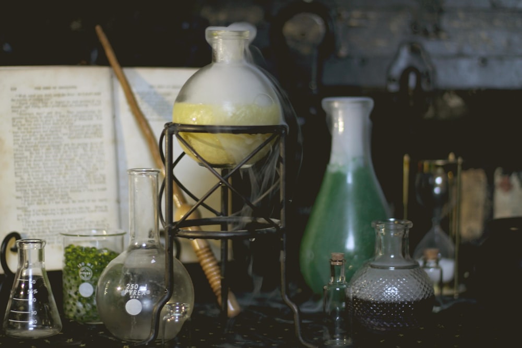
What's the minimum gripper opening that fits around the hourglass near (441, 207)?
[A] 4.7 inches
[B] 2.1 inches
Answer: [B] 2.1 inches
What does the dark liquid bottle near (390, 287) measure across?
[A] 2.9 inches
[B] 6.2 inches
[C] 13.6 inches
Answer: [A] 2.9 inches
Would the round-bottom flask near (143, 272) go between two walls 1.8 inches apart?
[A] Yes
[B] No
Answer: [B] No
